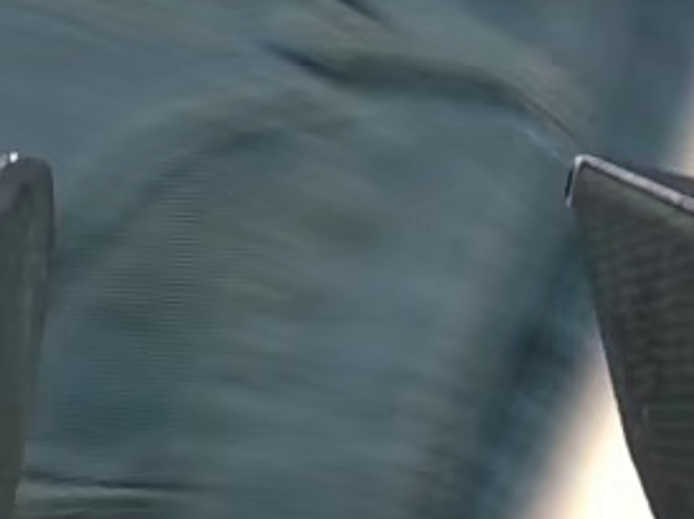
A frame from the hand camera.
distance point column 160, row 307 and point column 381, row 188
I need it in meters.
Straight line: 0.05 m.
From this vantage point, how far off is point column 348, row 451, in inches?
About 7 in.
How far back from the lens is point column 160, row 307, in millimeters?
189 mm, roughly.
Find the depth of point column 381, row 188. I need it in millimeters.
Depth: 204 mm.
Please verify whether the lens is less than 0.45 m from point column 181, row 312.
Yes.
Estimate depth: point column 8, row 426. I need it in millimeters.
The depth is 79 mm.
